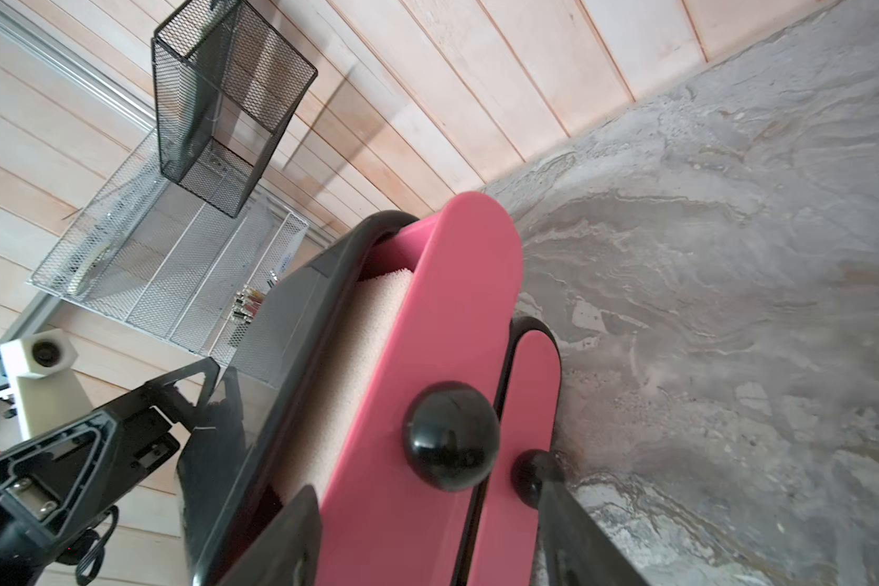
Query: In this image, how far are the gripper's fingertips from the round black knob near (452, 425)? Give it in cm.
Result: Around 2.0 cm, I'd say.
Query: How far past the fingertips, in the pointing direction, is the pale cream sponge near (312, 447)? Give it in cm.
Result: Something like 3.9 cm.
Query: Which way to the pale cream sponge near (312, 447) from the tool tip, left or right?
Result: Left, that's it.
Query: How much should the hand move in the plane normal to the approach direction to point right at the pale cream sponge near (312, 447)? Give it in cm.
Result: Move 5.0 cm left and 2.3 cm down.
